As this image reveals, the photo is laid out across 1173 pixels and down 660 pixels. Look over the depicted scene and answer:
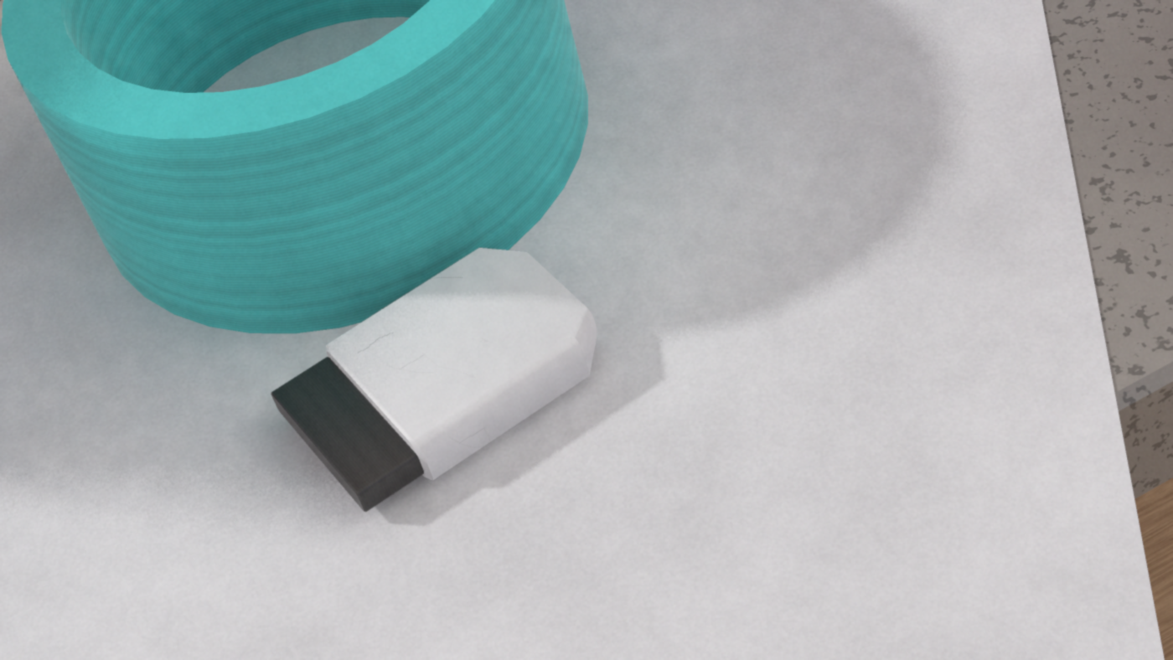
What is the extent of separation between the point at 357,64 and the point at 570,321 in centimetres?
5.5

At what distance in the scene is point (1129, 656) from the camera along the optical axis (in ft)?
0.955

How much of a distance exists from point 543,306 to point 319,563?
0.186 feet

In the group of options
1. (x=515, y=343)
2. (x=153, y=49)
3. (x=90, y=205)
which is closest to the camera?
(x=515, y=343)

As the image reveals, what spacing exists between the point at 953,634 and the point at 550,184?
0.119 metres

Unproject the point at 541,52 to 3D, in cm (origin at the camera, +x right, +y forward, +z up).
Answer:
(-0.8, 36.0, 4.9)

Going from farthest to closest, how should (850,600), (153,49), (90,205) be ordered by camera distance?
(153,49)
(90,205)
(850,600)

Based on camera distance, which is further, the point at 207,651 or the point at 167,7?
the point at 167,7

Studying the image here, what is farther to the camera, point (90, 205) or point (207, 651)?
point (90, 205)

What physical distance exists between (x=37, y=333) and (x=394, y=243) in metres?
0.075

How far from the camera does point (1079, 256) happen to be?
34.3cm

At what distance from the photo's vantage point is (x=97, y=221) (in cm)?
37.2

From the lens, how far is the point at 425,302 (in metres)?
0.351

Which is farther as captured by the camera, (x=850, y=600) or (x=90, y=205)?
(x=90, y=205)

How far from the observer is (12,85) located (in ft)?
1.415

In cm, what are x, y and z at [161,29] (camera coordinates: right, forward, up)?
(-8.3, 40.2, 5.9)

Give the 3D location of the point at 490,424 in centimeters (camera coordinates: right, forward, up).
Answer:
(-1.6, 33.6, -1.5)

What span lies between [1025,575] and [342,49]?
0.188 metres

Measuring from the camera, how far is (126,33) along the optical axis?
392mm

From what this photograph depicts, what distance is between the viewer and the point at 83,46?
0.372 m

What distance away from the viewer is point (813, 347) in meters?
0.341

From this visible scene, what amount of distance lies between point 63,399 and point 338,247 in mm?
60

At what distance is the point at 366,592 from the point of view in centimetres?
32.4
